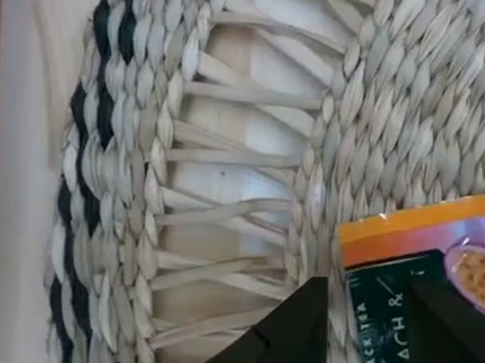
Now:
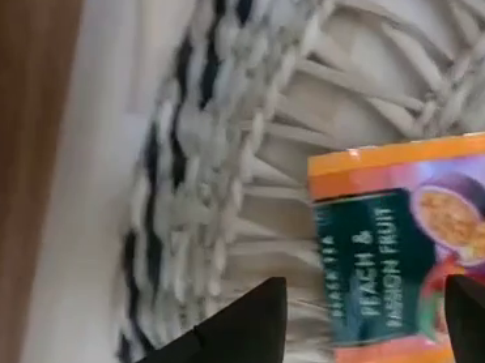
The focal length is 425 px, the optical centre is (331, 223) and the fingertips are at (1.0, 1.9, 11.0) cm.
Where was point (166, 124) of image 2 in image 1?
[72, 171]
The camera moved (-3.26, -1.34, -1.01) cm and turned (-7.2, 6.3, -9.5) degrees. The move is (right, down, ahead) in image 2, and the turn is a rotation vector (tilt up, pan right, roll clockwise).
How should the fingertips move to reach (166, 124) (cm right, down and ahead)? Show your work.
Match in image 1: (72, 171)
Lens distortion: small
With the camera's turn undone = (72, 171) rotated by (7.2, -6.3, 9.5) degrees = (12, 58)
Disparity in x = 12 - 166 = -154 px
Pixels from centre = 12 - 331 = -319 px
Depth = (focal length * move right - pixels from centre * move ahead) / disparity = (425 * (-3.26) - (-319) * (-1.01)) / (-154) = (-1385.5 - 322.19) / (-154) = -1707.69 / (-154) = 11.1 cm
Right of the camera = (x - centre x) * depth / focal length = (166 - 331) * 11.1 / 425 = -4.3 cm
Down from the camera = (y - centre y) * depth / focal length = (124 - 223) * 11.1 / 425 = -2.6 cm
Offset = (right, down, depth) - fingertips = (-4.3, -2.6, 11.1) - (1.0, 1.9, 11.0) = (-5.3, -4.5, 0.1) cm
Between the fingers? no
